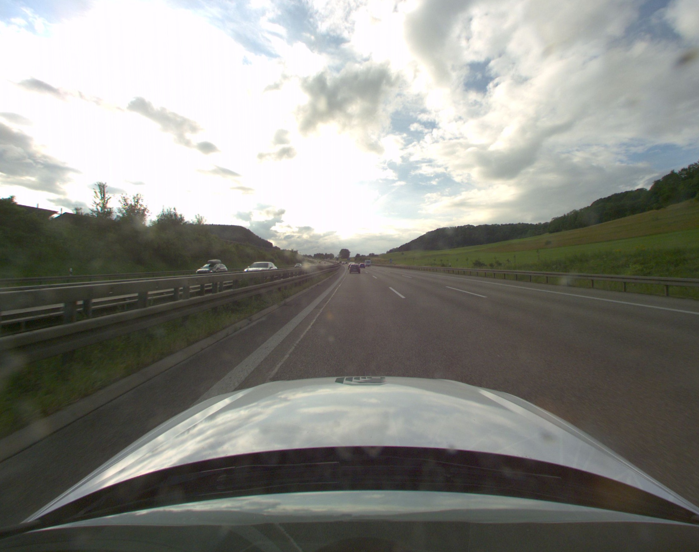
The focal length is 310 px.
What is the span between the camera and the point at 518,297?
40.8ft

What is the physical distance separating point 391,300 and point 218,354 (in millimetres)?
8111

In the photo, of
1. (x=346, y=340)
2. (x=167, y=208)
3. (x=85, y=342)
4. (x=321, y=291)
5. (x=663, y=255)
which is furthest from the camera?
(x=167, y=208)

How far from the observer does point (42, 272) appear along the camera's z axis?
25864 millimetres

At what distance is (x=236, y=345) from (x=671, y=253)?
24351 mm

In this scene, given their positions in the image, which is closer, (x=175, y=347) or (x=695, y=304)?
(x=175, y=347)

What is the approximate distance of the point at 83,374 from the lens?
3.70 m

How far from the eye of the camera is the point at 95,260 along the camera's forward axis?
106ft

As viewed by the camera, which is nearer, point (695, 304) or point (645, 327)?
point (645, 327)

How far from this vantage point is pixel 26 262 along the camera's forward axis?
25458 mm

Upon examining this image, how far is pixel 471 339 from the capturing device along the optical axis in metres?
5.95

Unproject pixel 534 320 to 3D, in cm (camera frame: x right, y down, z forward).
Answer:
(472, 111, 775)

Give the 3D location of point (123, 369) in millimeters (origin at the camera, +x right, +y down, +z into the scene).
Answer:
(-2947, 1203, 4148)

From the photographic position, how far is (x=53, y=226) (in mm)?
31843

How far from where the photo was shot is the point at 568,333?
6.31m

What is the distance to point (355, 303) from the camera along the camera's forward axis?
37.7 ft

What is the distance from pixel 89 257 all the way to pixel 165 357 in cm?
3589

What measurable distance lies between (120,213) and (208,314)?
1958 inches

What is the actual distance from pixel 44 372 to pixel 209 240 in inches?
2513

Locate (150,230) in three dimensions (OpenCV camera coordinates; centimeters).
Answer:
(-2619, -595, 4080)

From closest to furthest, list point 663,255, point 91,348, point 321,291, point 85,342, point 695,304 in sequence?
point 85,342, point 91,348, point 695,304, point 321,291, point 663,255

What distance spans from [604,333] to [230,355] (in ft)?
23.7

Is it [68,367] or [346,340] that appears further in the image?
[346,340]
